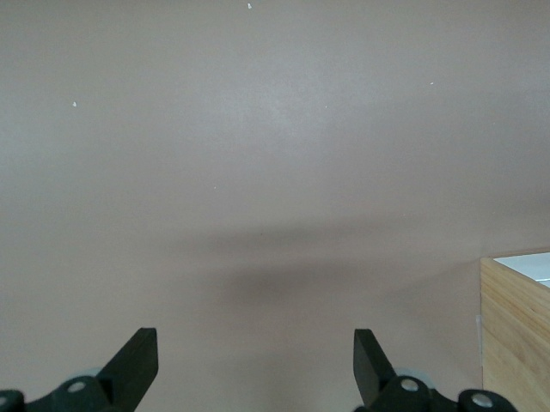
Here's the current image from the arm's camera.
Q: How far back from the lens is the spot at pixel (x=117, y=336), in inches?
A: 23.4
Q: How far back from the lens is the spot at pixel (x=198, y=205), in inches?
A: 21.7
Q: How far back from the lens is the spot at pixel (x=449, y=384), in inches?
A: 23.3
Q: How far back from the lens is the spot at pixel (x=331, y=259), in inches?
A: 22.0
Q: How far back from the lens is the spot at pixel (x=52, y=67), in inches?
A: 20.5
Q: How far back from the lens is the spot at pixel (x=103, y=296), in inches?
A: 22.9
